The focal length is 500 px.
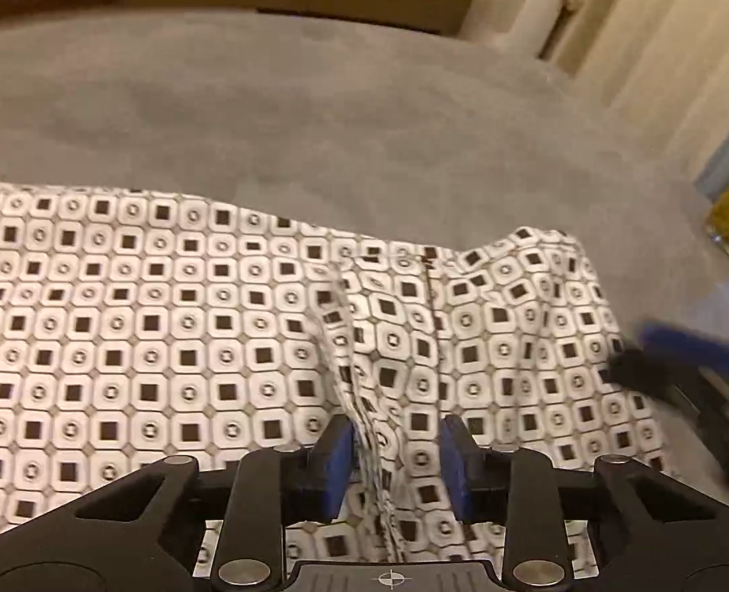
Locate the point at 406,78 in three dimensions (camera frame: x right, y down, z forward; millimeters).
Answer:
(34, -187, 401)

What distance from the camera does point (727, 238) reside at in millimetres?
361

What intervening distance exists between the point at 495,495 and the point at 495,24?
1901mm

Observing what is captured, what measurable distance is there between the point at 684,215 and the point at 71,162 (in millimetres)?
475

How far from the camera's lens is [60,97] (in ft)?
0.85

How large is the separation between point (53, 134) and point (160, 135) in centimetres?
6.6

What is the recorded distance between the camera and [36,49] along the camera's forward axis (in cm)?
29.5

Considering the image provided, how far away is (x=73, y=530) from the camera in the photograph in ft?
0.21

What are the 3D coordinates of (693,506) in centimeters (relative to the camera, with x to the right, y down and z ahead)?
(5.7, 3.6, 6.8)

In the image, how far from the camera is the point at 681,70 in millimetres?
1329

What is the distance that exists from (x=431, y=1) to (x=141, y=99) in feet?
5.07

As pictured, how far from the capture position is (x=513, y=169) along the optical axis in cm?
33.7

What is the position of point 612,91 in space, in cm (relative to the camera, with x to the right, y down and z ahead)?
(91.2, -78.0, 160.6)

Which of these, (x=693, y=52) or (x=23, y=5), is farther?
(x=693, y=52)

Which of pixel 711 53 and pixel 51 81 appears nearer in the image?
pixel 51 81

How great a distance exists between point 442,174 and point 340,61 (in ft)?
0.53

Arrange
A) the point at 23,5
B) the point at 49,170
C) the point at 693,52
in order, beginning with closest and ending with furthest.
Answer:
the point at 49,170 < the point at 23,5 < the point at 693,52

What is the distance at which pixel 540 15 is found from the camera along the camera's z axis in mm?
1572

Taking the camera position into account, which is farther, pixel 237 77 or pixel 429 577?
pixel 237 77

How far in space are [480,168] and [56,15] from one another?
144.5 centimetres

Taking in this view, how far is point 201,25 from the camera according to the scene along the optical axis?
37.7 centimetres

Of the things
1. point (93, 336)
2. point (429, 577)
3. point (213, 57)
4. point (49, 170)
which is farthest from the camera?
point (213, 57)

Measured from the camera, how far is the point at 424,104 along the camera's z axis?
14.62 inches
